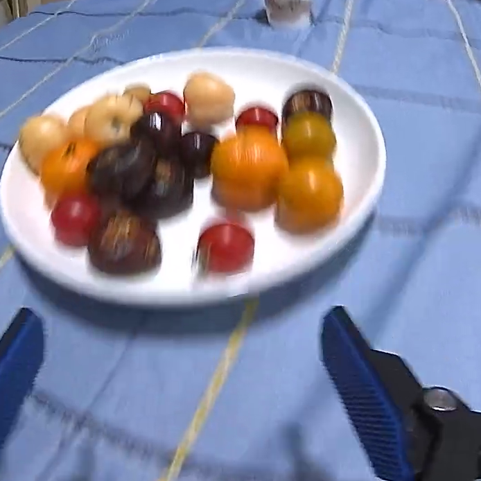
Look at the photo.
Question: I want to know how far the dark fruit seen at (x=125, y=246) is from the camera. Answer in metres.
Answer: 0.224 metres.

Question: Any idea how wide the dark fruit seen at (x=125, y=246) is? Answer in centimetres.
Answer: 3.9 centimetres.

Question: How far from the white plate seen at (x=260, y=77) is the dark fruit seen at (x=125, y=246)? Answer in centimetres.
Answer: 20.3 centimetres.

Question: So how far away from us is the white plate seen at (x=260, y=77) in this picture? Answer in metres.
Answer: 0.349 metres.

